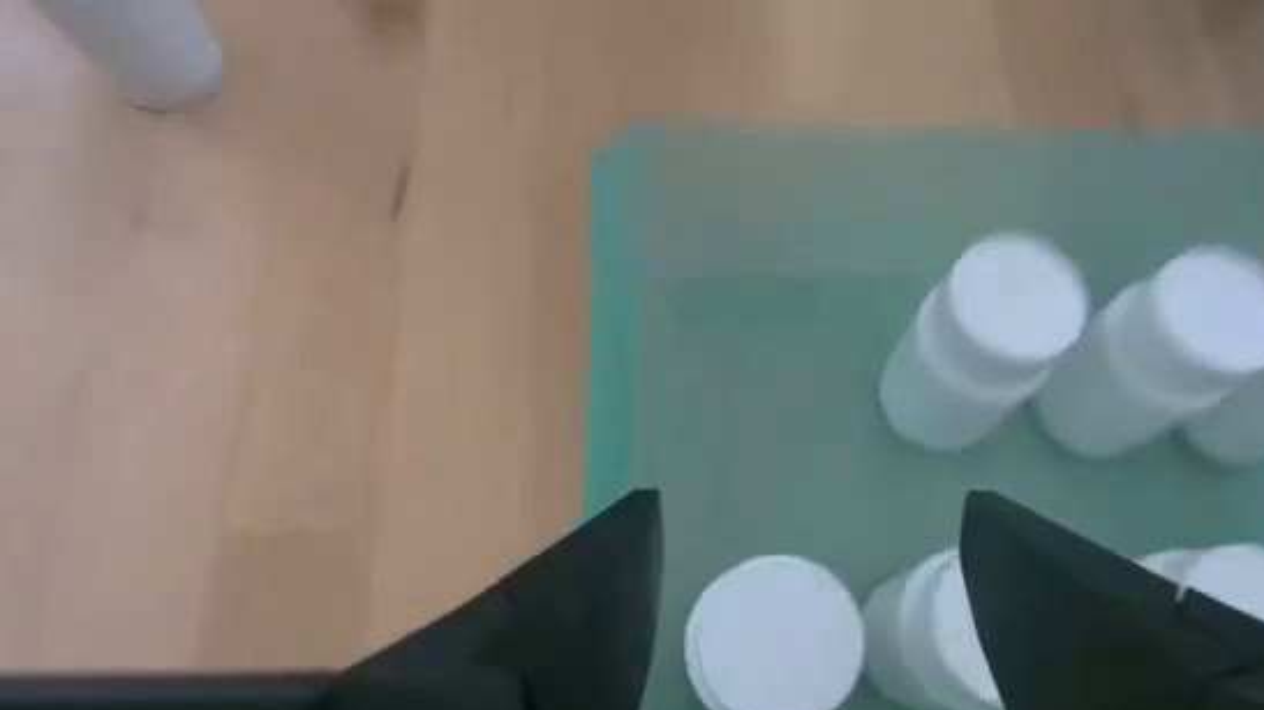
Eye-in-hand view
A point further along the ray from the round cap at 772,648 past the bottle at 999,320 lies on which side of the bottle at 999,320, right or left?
right
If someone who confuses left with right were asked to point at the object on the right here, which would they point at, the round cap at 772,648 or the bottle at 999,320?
the round cap
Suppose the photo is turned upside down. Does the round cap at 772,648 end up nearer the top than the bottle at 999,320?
yes
